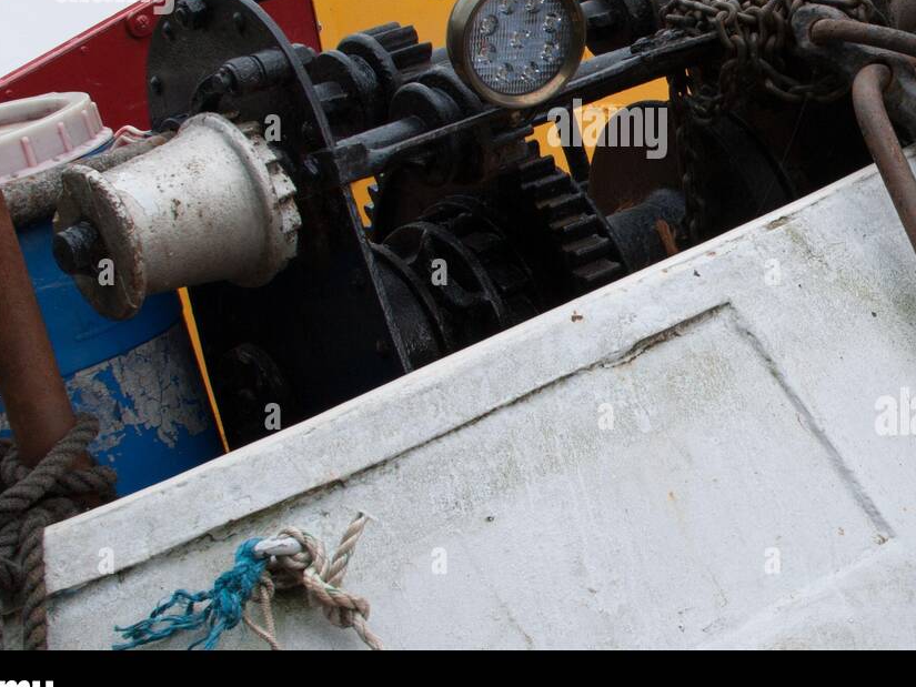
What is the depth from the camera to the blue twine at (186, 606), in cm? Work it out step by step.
Edges: (112, 646), (260, 543)
Real size across the line of sight ~ 18.4 cm
Size in pixels = sqrt((260 - 112)**2 + (646 - 543)**2) = 180 px
Focal length ~ 1680 px
Distance from the camera = focal length * real size / size in pixels = 1680 * 18.4 / 180 = 171.7 cm
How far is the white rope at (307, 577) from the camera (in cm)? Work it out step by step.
Edges: (243, 610), (370, 610)
Real size across the line of sight ~ 13.2 cm
Size in pixels = 370 - 243 = 127 px
Distance from the camera = focal length * real size / size in pixels = 1680 * 13.2 / 127 = 174.6 cm
